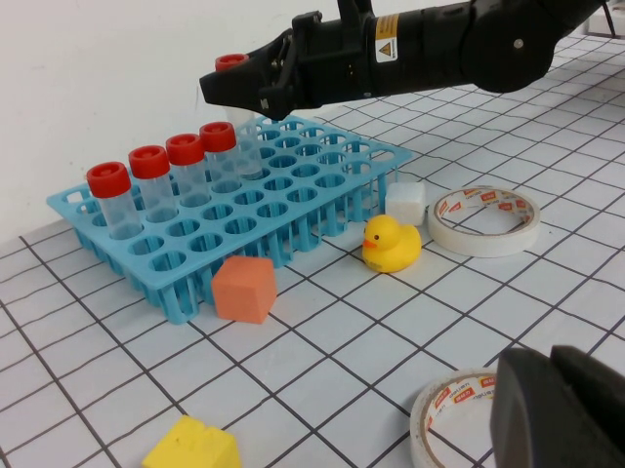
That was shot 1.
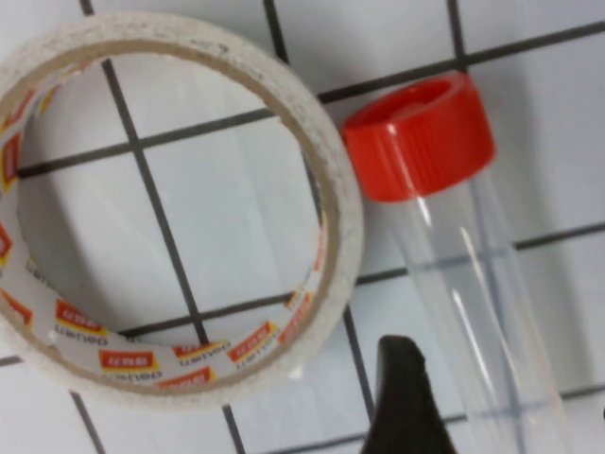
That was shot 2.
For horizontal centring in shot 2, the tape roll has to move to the right.
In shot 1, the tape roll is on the right.
